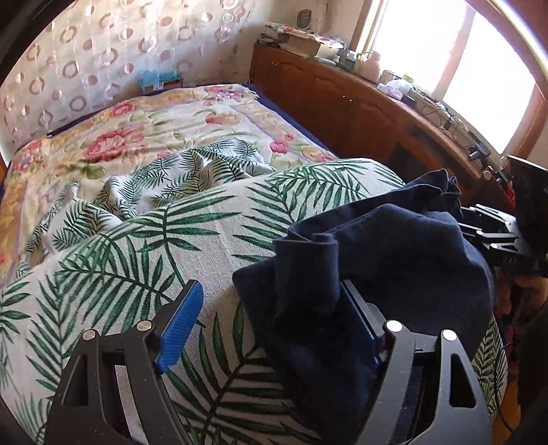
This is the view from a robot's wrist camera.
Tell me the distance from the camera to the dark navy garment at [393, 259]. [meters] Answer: 0.120 m
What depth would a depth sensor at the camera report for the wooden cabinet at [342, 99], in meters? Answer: 1.037 m
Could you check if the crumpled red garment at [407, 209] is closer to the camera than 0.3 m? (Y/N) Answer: not in frame
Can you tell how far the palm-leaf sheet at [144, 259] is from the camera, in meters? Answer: 0.120 m
